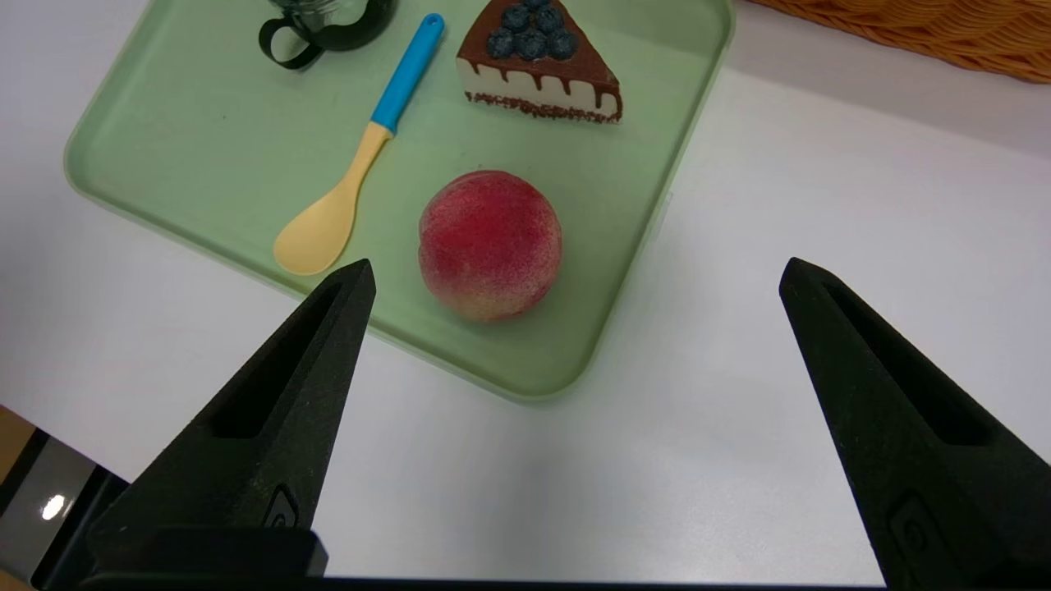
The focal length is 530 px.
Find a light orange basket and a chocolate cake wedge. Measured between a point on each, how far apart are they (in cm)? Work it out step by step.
Light orange basket: at (927, 37), depth ≈ 28.3 cm
Chocolate cake wedge: at (537, 69), depth ≈ 27.9 cm
Gap in the image plane ≈ 21.0 cm
Depth gap = 28.3 − 27.9 = 0.4 cm
Straight-line distance = √(gap in the image plane² + depth gap²) = √(21.0² + 0.4²) = 21.0 cm
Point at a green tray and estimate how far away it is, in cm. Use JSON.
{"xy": [205, 163], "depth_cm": 35.0}
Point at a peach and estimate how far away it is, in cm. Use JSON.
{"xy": [491, 244], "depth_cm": 23.6}
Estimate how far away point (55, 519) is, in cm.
43.0
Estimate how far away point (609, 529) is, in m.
0.271
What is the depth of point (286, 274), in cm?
32.5
